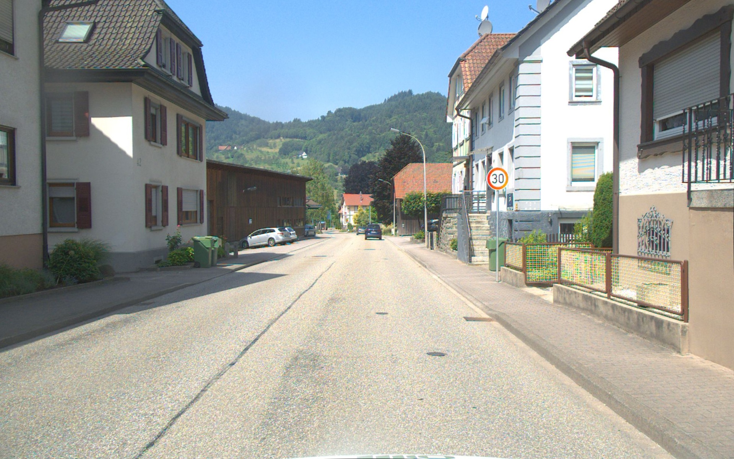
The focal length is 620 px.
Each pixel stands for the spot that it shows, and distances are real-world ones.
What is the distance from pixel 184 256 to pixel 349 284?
8.84 meters

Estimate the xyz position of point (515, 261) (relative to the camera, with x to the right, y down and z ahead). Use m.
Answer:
(3.66, 0.88, 15.80)

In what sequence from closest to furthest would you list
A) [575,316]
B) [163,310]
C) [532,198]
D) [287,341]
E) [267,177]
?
[287,341], [575,316], [163,310], [532,198], [267,177]

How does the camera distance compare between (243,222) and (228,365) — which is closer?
(228,365)

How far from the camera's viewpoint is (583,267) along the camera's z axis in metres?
10.5

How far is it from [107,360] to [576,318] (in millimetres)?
6605

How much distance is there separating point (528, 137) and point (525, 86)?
162 cm

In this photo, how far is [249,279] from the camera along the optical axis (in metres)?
18.4

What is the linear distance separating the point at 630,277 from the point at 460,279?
942cm

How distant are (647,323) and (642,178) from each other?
3833 millimetres

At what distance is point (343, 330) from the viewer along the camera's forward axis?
9086mm

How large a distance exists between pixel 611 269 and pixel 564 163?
1174 centimetres

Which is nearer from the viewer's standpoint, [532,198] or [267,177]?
[532,198]

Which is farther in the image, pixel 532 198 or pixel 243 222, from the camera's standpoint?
pixel 243 222

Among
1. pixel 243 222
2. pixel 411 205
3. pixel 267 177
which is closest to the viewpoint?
pixel 411 205

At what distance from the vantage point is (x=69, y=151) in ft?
69.2

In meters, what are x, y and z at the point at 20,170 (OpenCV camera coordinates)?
(-8.18, -1.22, 14.30)

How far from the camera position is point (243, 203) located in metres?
57.7

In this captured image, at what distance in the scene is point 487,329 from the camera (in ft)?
31.3

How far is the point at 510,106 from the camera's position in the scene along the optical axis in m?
22.1

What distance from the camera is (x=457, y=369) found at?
22.6 feet

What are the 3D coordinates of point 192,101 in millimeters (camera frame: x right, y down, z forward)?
(-7452, -4887, 25443)

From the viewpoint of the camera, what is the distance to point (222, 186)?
2099 inches
